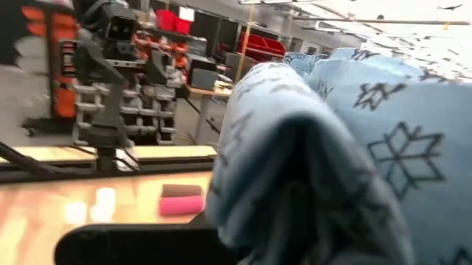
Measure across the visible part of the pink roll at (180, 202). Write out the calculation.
Real span ≈ 4.2 cm
Edge pixels: (180, 196), (181, 214)
Apparent span = √((181 - 180)² + (214 - 196)²) = 18 px
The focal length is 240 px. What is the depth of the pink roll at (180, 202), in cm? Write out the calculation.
Depth = focal length × real span / apparent span = 240 × 4.2 / 18 = 56.0 cm
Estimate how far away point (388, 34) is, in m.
4.776
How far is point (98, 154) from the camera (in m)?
0.630
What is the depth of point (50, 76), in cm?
219.2
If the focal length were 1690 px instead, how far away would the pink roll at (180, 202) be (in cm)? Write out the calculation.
Depth = focal length × real span / apparent span = 1690 × 4.2 / 18 = 394.3 cm
